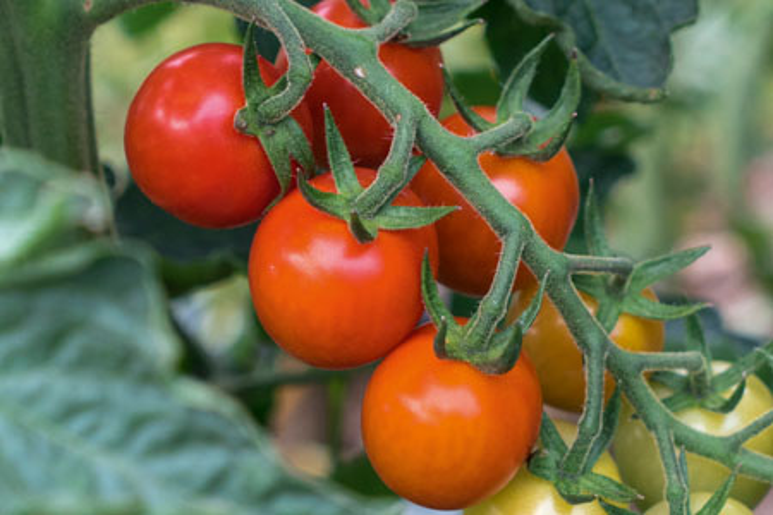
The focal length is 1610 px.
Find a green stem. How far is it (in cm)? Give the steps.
Pixel: (495, 294)
Edges: (474, 349), (519, 237)
Size in the image = sqrt((519 - 474)^2 + (349 - 237)^2) = 121 px
Actual size ≈ 1.9 cm
Distance from the camera = focal length * actual size / size in the image = 1610 * 1.9 / 121 = 25.3 cm
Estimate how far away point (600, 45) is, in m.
0.33
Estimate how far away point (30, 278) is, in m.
0.20
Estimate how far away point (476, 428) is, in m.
0.26
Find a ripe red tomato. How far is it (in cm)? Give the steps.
Pixel: (335, 282)
Edges: (249, 256), (423, 308)
Size in the image = sqrt((423 - 249)^2 + (308 - 256)^2) = 182 px
Actual size ≈ 2.9 cm
Distance from the camera = focal length * actual size / size in the image = 1610 * 2.9 / 182 = 25.7 cm
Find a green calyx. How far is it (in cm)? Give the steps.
Pixel: (270, 131)
Edges: (248, 28), (289, 187)
Size in the image = sqrt((289 - 248)^2 + (187 - 28)^2) = 164 px
Actual size ≈ 2.8 cm
Distance from the camera = focal length * actual size / size in the image = 1610 * 2.8 / 164 = 27.5 cm
